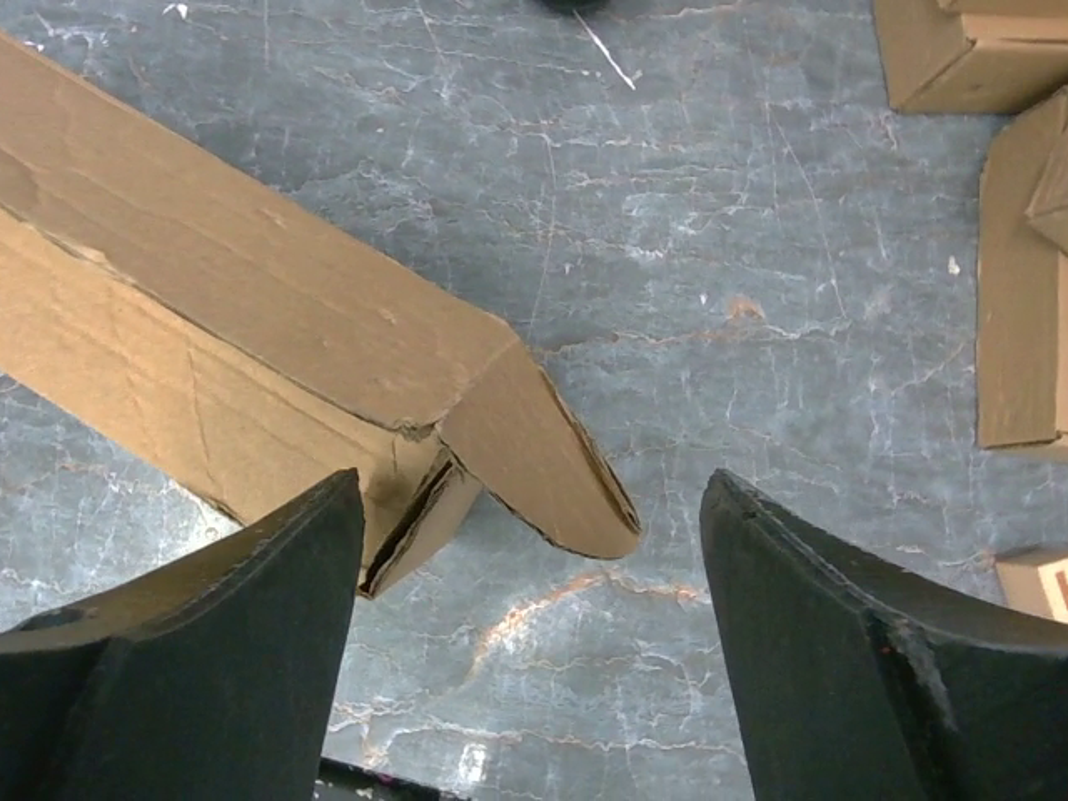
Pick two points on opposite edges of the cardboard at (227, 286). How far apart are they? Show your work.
Actual span ≈ 6.7 cm
Edge pixels: (133, 451), (281, 195)
Span in pixels = sqrt((281 - 133)^2 + (451 - 195)^2) = 296 px
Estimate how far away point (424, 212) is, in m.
0.369
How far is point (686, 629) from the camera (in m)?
0.350
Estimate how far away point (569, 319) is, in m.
0.368
